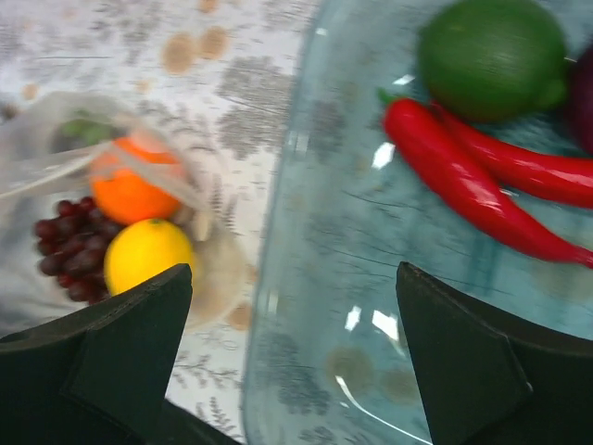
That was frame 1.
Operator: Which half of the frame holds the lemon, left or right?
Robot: Left
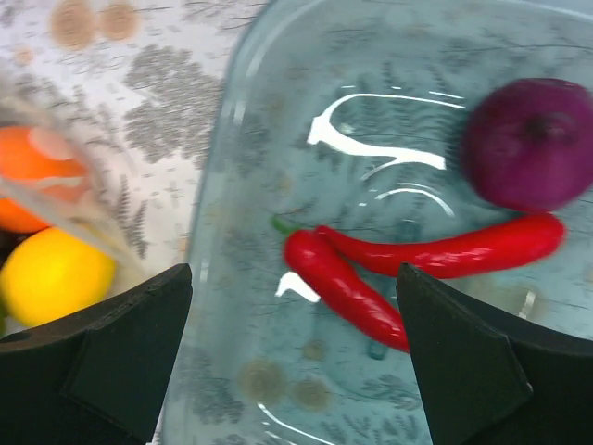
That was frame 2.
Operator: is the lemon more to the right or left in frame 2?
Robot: Left
